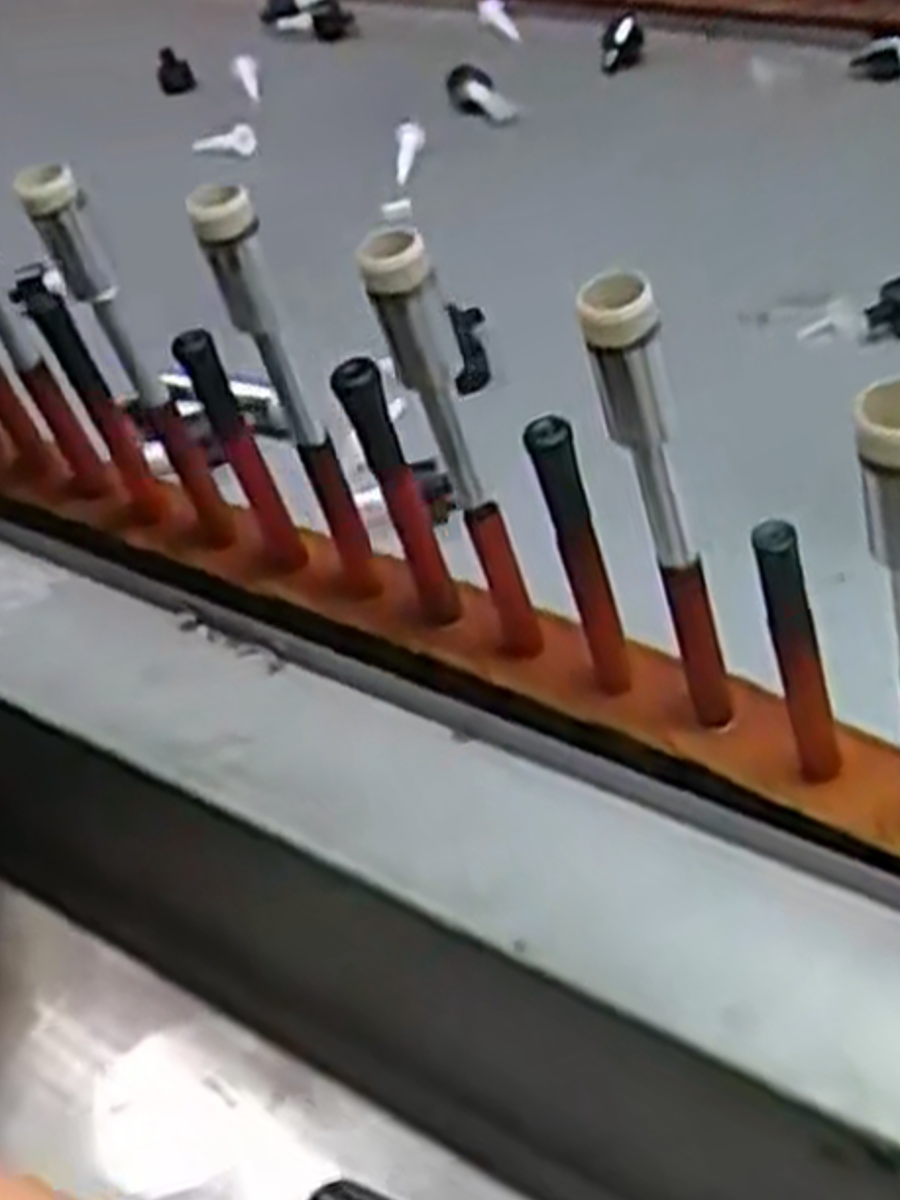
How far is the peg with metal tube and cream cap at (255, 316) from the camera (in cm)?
69.2
